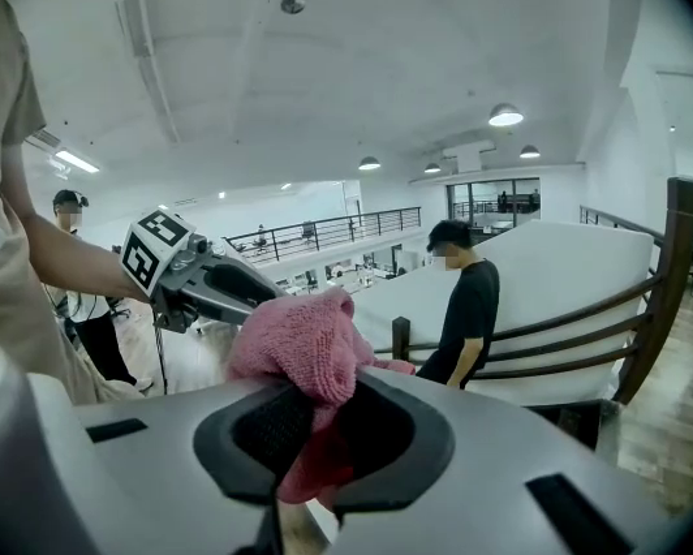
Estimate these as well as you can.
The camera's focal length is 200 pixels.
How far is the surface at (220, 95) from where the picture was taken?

around 226.1 cm

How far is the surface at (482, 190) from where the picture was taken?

around 644.3 cm

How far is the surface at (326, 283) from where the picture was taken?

around 636.1 cm

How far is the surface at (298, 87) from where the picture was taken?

around 270.5 cm

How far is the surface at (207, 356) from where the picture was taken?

around 171.9 cm

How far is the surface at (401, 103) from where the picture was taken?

around 359.9 cm

